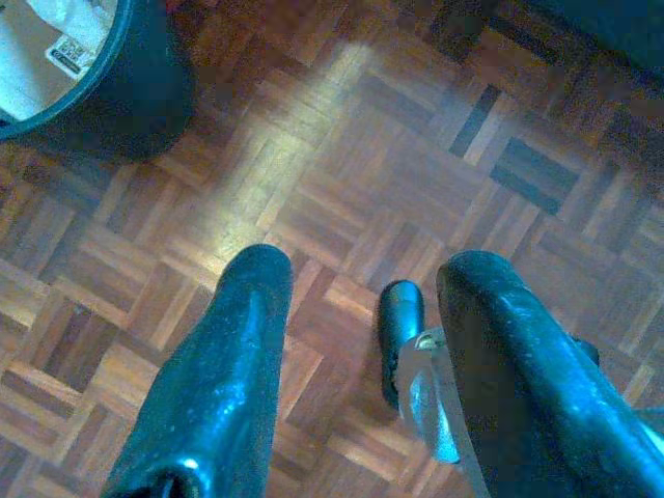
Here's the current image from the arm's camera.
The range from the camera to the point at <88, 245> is 67 centimetres.
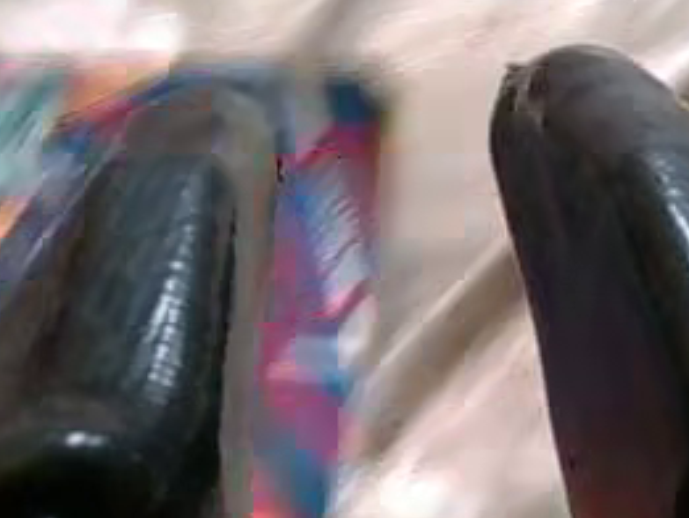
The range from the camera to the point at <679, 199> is 7 centimetres.
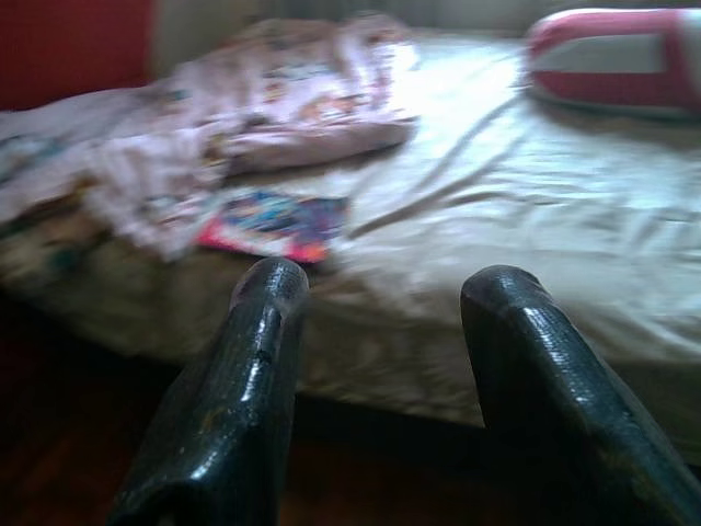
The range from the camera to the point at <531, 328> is 7 centimetres.
